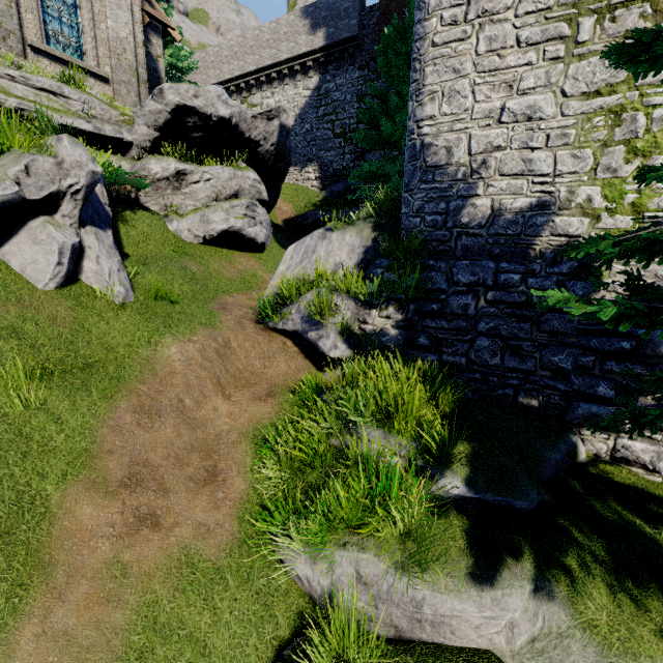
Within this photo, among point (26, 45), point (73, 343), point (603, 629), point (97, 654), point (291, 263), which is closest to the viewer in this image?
point (97, 654)

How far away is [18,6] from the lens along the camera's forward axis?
1088 centimetres

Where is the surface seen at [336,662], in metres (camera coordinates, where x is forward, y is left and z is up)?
(3.34, -0.05, -3.33)

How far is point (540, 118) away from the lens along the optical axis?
5.77 m

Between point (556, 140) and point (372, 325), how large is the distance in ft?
14.9

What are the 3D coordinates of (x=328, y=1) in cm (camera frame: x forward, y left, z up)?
(1988, 16, 1978)

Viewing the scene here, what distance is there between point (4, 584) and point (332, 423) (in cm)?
392

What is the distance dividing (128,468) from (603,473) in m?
6.97

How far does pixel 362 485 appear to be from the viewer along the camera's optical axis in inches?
168

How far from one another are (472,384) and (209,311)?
5961mm

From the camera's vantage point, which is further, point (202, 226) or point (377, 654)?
point (202, 226)

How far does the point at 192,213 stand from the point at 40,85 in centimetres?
558

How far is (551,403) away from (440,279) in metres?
2.93

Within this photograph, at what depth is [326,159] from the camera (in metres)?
22.2

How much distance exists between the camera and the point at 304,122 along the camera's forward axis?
22.6 meters

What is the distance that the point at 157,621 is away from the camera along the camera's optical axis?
11.4 ft

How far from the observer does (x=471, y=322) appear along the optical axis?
626 centimetres

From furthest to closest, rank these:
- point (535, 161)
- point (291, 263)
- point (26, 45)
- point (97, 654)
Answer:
point (26, 45) → point (291, 263) → point (535, 161) → point (97, 654)

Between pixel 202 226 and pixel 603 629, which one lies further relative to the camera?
pixel 202 226

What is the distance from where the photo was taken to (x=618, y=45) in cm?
314

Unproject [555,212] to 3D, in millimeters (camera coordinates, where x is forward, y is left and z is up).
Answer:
(5887, -3983, 2106)

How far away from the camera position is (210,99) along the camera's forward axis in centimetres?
1198
